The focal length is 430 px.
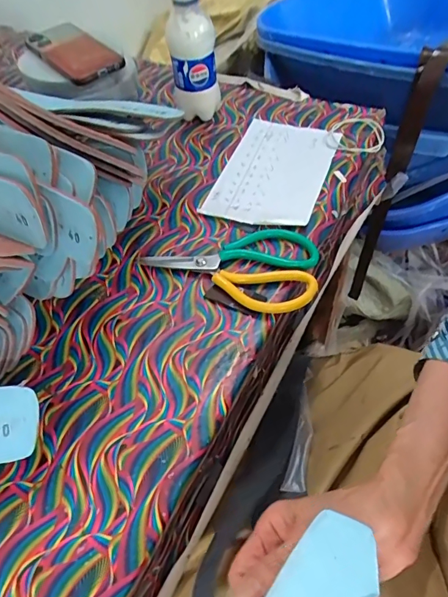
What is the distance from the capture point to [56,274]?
0.376 metres

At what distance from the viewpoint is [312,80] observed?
0.784 metres

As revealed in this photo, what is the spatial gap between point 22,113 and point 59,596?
387 millimetres

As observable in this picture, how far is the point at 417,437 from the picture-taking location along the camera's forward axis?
30.7cm

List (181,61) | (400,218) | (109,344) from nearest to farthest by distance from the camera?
(109,344) < (181,61) < (400,218)

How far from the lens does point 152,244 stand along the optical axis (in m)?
0.490

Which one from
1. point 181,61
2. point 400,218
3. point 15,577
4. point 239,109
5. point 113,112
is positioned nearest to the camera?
point 15,577

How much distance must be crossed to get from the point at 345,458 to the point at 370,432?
0.037m

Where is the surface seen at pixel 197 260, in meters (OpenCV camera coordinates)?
(-0.028, -0.040, 0.455)

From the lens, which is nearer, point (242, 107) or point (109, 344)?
point (109, 344)

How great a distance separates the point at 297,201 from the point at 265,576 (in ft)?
1.249

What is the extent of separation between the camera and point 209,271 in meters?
0.455

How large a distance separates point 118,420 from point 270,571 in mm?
177

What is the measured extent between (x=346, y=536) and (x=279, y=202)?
36.4cm

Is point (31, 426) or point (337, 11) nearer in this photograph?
point (31, 426)

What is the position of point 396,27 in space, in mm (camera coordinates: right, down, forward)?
(377, -590, 945)

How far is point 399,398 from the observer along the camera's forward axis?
437 mm

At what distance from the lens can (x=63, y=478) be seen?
342mm

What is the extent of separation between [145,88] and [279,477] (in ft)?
1.930

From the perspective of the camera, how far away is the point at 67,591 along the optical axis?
0.964ft

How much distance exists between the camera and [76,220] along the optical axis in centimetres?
32.9

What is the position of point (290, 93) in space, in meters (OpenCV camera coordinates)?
(0.097, -0.301, 0.639)
